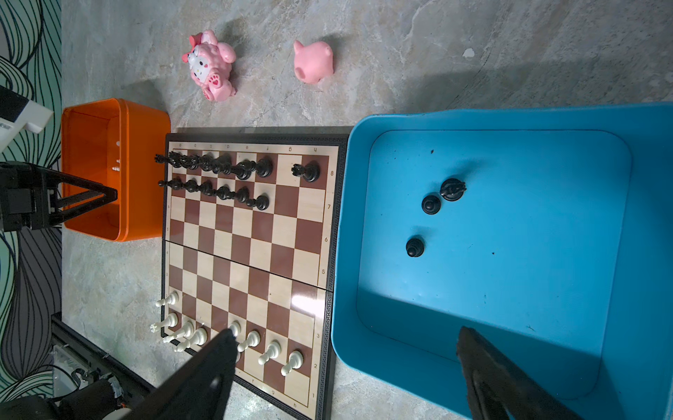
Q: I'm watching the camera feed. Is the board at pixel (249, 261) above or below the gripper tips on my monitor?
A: above
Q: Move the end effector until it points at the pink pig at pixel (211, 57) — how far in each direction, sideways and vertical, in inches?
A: left by 5.9 inches and up by 4.3 inches
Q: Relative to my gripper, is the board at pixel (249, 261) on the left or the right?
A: left
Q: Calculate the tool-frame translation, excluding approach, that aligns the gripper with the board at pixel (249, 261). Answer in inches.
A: left by 4.4 inches and down by 3.6 inches
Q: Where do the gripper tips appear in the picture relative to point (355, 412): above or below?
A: above
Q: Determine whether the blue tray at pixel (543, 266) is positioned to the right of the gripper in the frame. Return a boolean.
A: true
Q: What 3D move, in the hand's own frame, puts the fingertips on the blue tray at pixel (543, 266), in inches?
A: right by 5.9 inches, down by 1.1 inches and forward by 3.0 inches
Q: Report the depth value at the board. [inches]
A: 11.0 inches
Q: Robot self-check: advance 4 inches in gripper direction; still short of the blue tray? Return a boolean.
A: false
